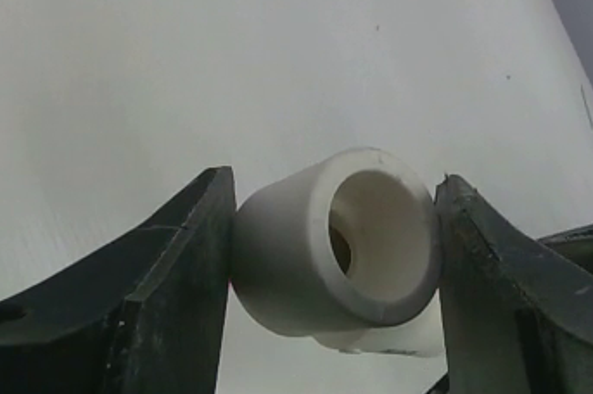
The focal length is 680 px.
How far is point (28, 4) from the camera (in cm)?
37.0
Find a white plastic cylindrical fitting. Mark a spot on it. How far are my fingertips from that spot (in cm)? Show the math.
Where the fingertips would meet: pixel (331, 193), depth ≈ 14.9 cm
White plastic cylindrical fitting: pixel (315, 216), depth ≈ 11.9 cm
Forward = object depth - fingertip depth = 11.9 - 14.9 = -3.0 cm
Right of the fingertips ≈ -0.3 cm
Down from the fingertips ≈ 0.0 cm
Distance = √(forward² + right² + down²) = √((-3.0)² + (-0.3)² + 0.0²) = 3.0 cm
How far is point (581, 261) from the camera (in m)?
0.204
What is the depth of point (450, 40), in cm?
61.0
